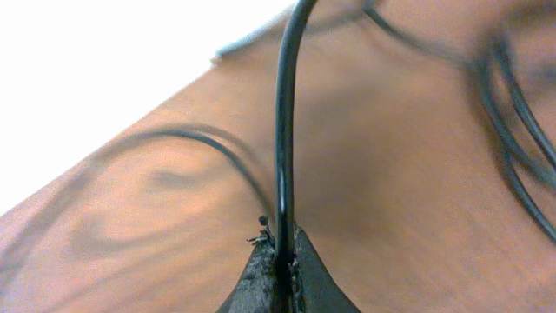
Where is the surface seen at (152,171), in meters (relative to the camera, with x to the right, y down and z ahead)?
(-0.095, 0.013, 0.218)

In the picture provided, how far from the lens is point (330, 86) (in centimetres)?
19.7

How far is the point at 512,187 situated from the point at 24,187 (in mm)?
357

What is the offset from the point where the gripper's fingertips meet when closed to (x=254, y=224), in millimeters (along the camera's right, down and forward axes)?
(-13, 10, 87)

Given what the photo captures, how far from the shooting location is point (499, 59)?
0.169 metres

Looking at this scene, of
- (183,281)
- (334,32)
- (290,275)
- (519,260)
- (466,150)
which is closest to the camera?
(290,275)

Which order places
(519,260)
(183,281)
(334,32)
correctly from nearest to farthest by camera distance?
(519,260) < (183,281) < (334,32)

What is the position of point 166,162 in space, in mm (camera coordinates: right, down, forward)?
(-84, 5, 217)

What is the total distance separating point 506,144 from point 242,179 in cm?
15.7

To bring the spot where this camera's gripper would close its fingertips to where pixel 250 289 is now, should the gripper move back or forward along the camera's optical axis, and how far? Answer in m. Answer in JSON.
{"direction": "back", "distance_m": 0.031}

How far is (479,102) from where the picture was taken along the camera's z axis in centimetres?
16.5

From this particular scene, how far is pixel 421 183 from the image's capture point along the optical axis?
0.160m

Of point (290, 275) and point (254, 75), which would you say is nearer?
point (290, 275)

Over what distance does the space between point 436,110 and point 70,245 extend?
0.280m

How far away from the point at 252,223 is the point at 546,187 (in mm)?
160

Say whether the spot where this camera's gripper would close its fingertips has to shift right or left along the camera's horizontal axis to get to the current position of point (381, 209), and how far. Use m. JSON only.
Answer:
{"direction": "right", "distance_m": 0.062}

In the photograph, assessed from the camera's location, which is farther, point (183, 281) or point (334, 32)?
point (334, 32)

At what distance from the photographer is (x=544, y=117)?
0.501 ft

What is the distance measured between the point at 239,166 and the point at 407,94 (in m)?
0.121

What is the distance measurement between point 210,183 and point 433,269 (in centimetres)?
14.5

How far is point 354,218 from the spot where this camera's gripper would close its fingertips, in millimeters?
84

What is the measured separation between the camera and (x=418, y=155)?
0.544 feet

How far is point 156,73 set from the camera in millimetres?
235

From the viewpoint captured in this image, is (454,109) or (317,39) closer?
(454,109)

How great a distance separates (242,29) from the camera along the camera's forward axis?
0.227 m

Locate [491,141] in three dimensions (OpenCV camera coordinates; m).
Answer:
(0.121, -0.008, 0.156)

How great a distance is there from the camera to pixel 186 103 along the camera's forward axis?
9.06 inches
